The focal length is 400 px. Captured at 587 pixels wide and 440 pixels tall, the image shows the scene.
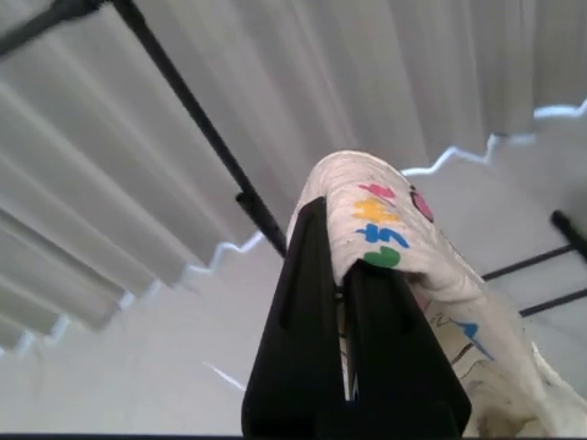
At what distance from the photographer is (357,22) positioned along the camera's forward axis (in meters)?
1.172

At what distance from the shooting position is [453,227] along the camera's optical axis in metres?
1.407

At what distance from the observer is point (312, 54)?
1210mm

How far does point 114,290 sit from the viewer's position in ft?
5.814

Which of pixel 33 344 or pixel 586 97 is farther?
pixel 33 344

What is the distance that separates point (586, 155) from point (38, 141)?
5.987 feet

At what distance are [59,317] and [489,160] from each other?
1983 millimetres

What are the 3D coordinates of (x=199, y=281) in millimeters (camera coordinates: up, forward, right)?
(-270, 1714, -404)

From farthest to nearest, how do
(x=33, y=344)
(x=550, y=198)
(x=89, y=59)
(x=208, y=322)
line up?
(x=33, y=344) → (x=208, y=322) → (x=550, y=198) → (x=89, y=59)

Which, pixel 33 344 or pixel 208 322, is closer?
pixel 208 322

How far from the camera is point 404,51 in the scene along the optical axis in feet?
4.095

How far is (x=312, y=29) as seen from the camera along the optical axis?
1156mm

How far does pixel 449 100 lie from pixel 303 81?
541 mm

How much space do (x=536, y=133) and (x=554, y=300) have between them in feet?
2.300

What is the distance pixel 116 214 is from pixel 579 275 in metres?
1.539

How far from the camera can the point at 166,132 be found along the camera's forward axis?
4.296 ft

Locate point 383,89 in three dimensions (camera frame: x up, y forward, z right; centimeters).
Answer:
(44.0, 134.3, 30.4)

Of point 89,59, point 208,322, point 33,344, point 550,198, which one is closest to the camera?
point 89,59

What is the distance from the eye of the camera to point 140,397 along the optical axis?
58.93 inches

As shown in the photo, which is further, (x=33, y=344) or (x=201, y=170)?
(x=33, y=344)

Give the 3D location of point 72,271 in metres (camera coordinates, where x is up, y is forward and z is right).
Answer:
(-0.218, 1.649, -0.919)

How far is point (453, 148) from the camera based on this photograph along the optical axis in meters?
1.581

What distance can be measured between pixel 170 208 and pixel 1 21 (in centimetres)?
74.9
